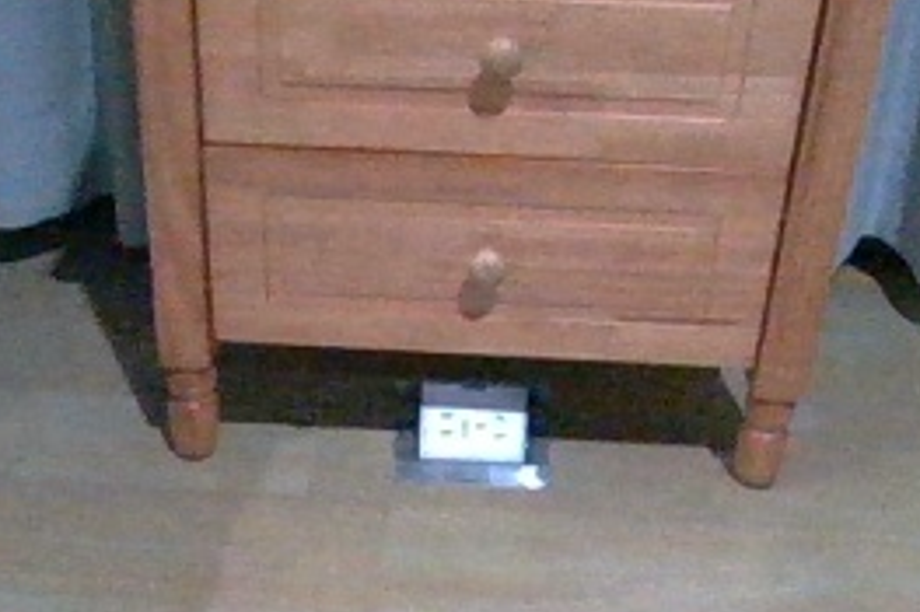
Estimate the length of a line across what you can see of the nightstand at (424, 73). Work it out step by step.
Real size: about 44.8 cm
Edge pixels: (136, 59), (870, 95)
Size in pixels = sqrt((870 - 136)^2 + (95 - 59)^2) = 735 px
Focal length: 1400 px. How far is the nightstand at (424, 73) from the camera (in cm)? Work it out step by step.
Distance from the camera = focal length * real size / size in pixels = 1400 * 44.8 / 735 = 85.3 cm
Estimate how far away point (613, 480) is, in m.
1.024
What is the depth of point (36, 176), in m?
1.259
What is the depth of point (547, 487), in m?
1.018
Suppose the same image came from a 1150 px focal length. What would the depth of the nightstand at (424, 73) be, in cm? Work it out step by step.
Distance from the camera = focal length * real size / size in pixels = 1150 * 44.8 / 735 = 70.1 cm
